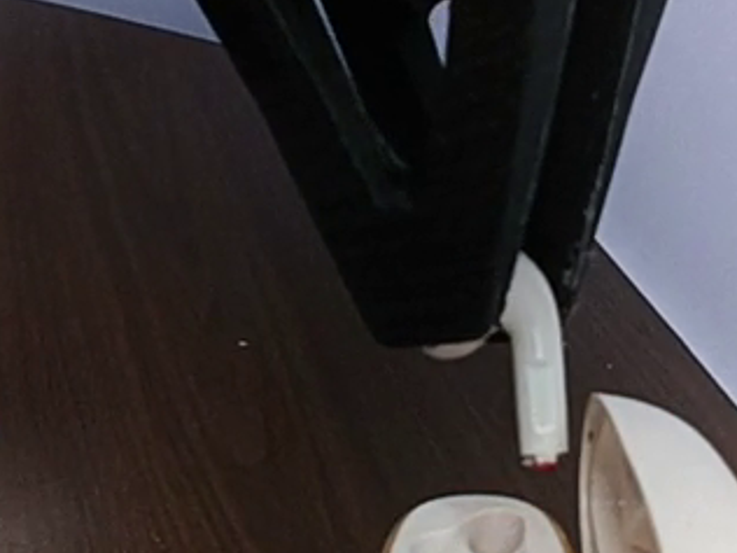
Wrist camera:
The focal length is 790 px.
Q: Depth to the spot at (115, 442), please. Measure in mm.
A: 308 mm
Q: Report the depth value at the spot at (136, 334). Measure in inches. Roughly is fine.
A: 14 in
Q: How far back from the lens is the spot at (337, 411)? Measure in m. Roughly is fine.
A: 0.39 m
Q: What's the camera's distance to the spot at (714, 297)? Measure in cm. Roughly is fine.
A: 64 cm
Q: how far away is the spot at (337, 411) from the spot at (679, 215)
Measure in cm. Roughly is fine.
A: 43 cm
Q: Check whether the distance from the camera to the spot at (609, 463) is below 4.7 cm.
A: no
